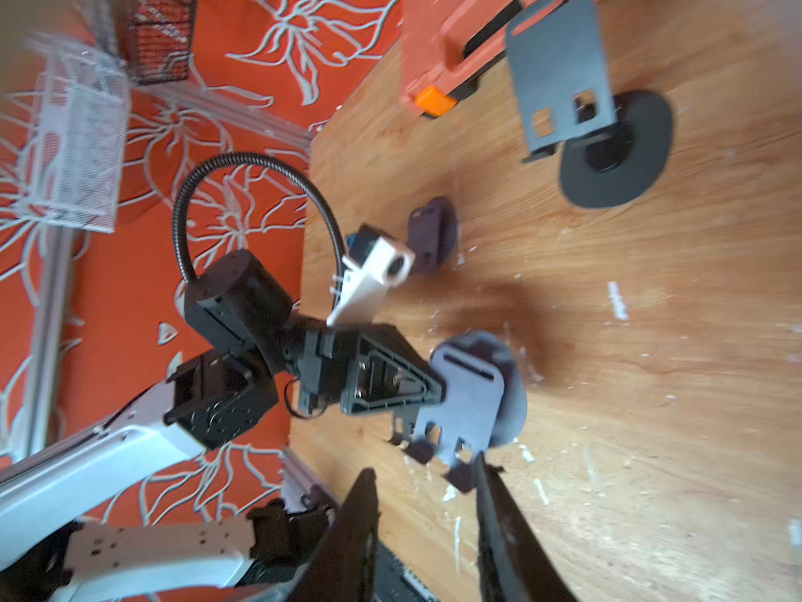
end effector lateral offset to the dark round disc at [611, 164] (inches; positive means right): +5.5
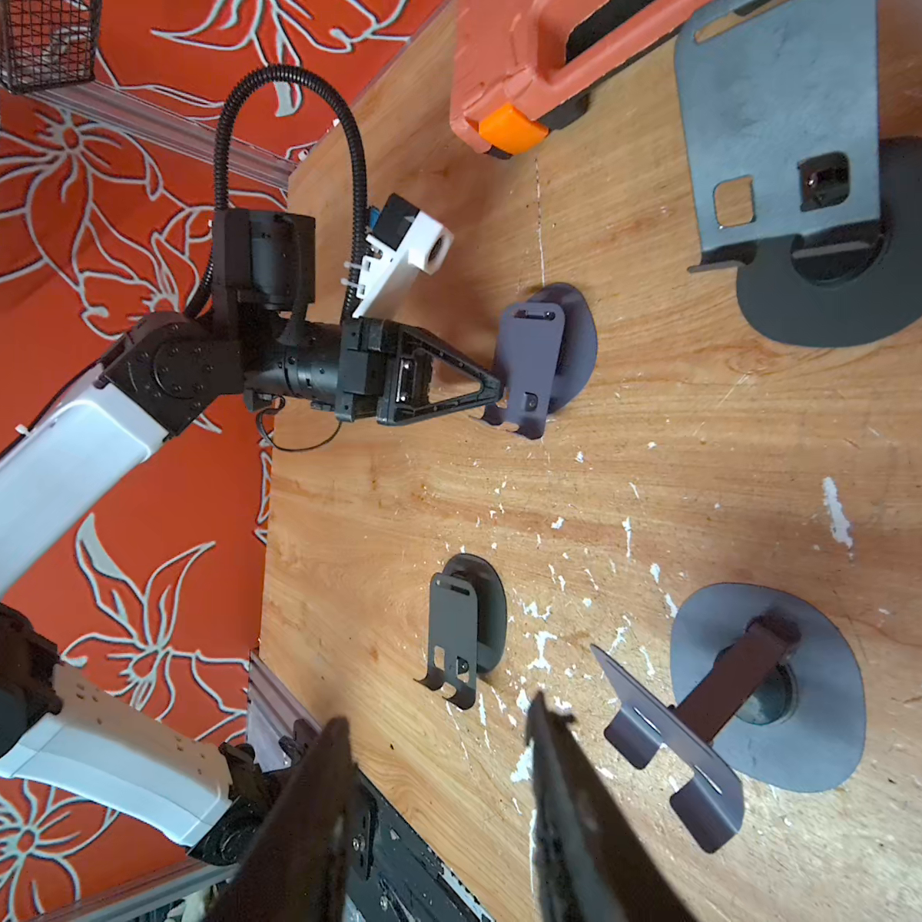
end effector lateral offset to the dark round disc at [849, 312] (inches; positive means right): +6.9
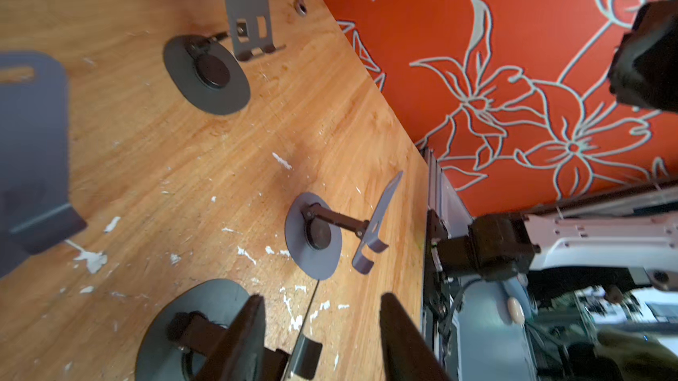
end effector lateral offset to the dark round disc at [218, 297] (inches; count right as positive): -3.0
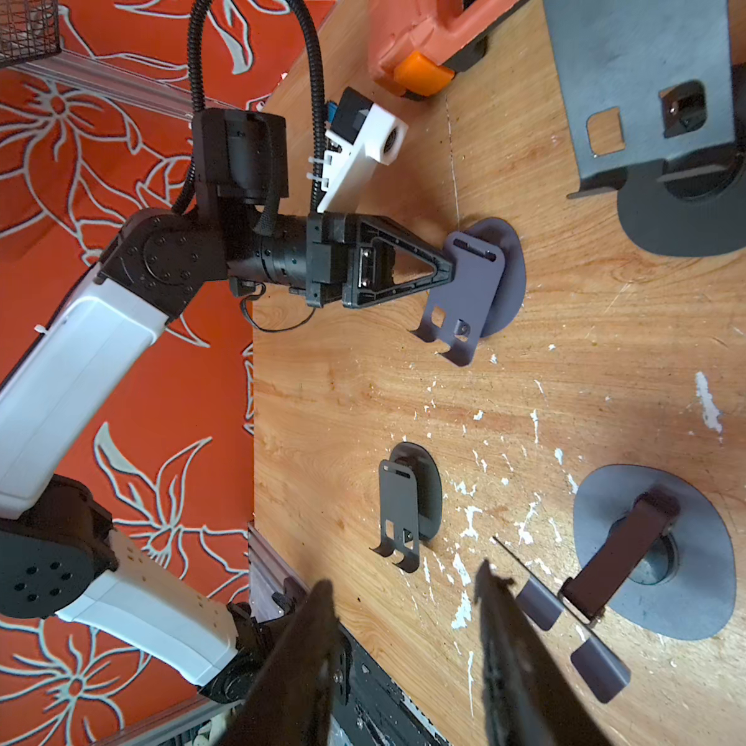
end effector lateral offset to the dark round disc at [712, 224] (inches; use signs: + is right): +5.8
